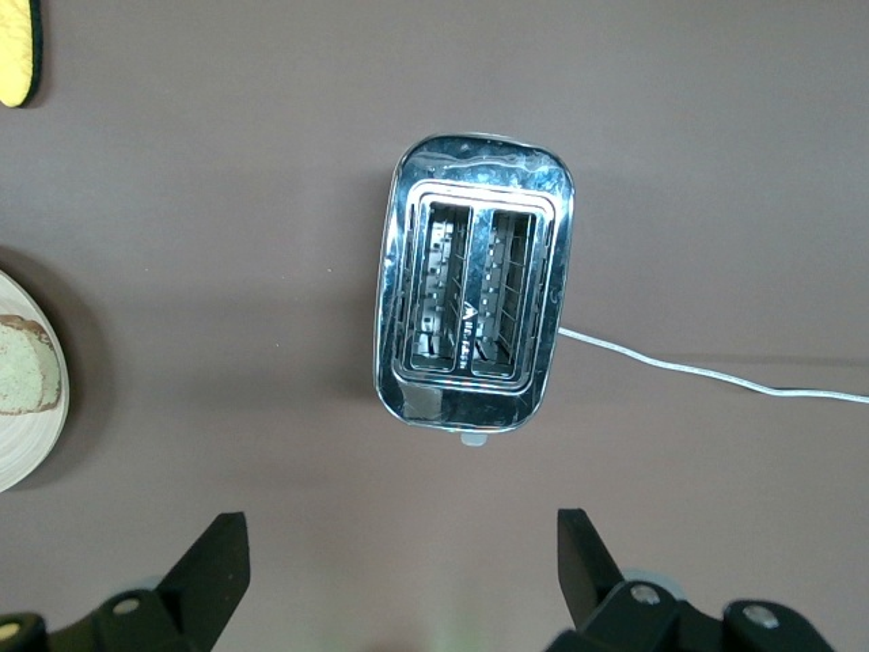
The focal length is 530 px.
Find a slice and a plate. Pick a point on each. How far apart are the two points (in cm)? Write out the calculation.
Slice: pixel (29, 359), depth ≈ 56.2 cm
Plate: pixel (29, 435), depth ≈ 60.3 cm
Gap across the image ≈ 9.6 cm
Depth gap = 60.3 − 56.2 = 4.1 cm
Straight-line distance = √(gap across the image² + depth gap²) = √(9.6² + 4.1²) = 10.4 cm
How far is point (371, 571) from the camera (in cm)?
67.7
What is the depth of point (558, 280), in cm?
44.0
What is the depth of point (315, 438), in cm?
64.2
